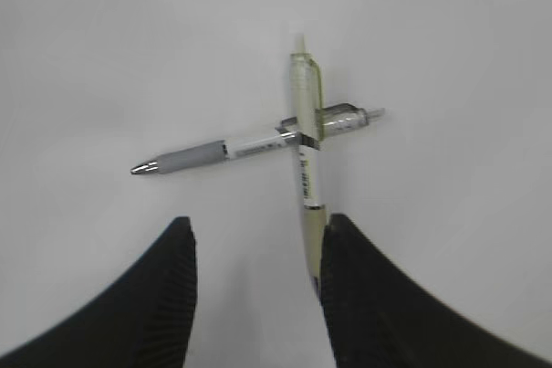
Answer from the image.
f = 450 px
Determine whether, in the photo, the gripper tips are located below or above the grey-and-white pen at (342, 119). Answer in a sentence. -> The gripper tips appear below the grey-and-white pen at (342, 119) in the photo.
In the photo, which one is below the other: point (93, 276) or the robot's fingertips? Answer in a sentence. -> In the photo, point (93, 276) is below the robot's fingertips.
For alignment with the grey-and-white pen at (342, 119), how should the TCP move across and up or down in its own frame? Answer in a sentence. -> The in-plane displacement from the gripper axis to the grey-and-white pen at (342, 119) amounts to 0.052 m to the right and 0.026 m down.
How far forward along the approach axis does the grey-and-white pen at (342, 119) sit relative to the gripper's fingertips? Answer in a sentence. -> Counting only the direction the gripper points, the grey-and-white pen at (342, 119) is ahead of the jaw tips by 0.138 m.
